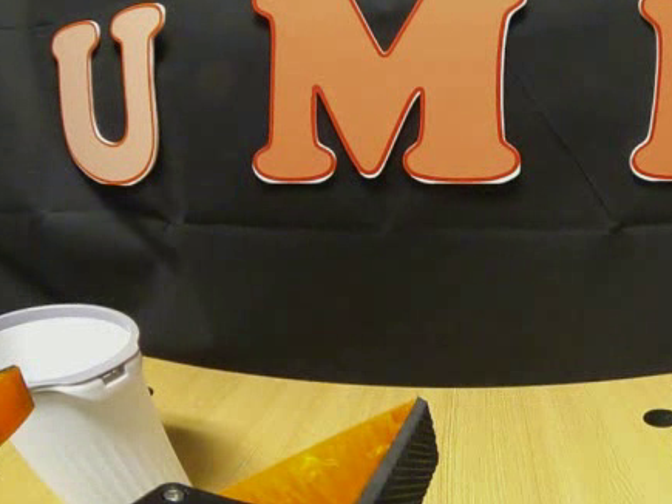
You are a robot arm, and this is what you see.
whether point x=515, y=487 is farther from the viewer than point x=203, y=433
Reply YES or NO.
NO
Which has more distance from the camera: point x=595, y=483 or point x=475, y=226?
Point x=475, y=226
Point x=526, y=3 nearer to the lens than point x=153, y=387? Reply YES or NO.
YES
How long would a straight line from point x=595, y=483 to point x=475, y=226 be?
0.368 meters
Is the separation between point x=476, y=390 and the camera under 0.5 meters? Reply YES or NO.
NO
